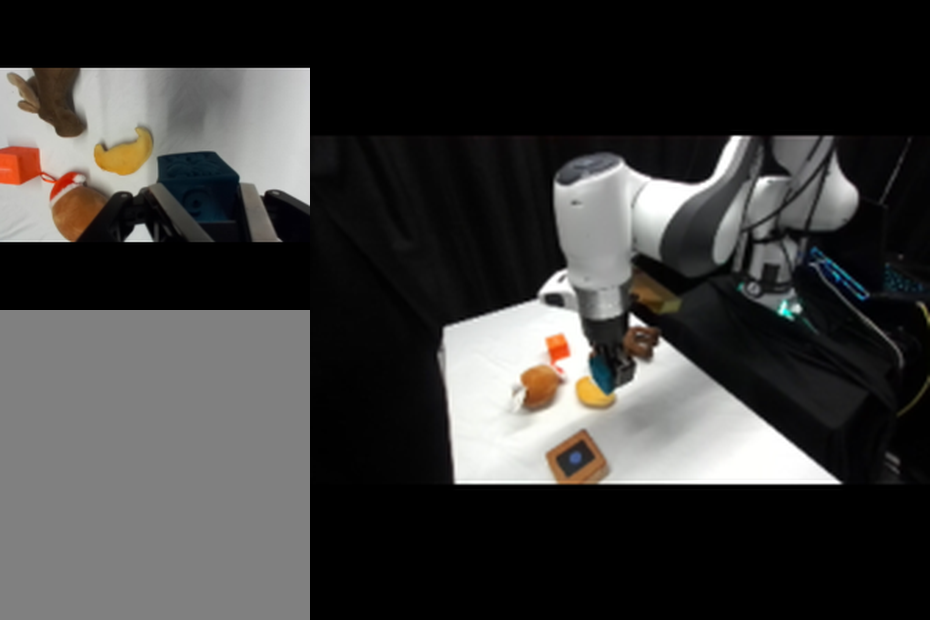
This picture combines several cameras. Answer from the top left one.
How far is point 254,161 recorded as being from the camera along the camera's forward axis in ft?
0.998

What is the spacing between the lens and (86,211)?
280 millimetres

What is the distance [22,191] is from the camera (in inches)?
13.81

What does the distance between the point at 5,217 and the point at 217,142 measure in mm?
479

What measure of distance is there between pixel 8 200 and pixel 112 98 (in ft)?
1.032

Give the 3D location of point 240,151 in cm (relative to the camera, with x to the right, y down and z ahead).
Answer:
(15.2, -1.0, 30.1)

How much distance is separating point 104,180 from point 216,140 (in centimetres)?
22.6

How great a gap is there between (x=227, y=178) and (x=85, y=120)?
27.2 cm

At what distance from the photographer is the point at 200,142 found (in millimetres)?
301

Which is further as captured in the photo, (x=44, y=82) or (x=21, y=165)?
(x=21, y=165)

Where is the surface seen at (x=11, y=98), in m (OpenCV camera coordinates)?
(-0.261, -0.106, 0.304)

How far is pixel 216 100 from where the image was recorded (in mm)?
283

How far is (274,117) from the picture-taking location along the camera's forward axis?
0.284 meters

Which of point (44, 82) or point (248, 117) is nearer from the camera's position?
point (44, 82)

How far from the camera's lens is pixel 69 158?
0.325 metres

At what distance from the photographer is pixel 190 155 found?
15.0 centimetres

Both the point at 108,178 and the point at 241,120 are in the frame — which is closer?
the point at 241,120

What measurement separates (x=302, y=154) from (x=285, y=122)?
67 mm

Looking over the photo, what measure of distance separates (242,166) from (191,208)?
0.230m

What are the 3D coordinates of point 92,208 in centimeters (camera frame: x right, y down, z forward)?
(-10.8, 8.7, 28.4)

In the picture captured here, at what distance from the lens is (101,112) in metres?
0.300
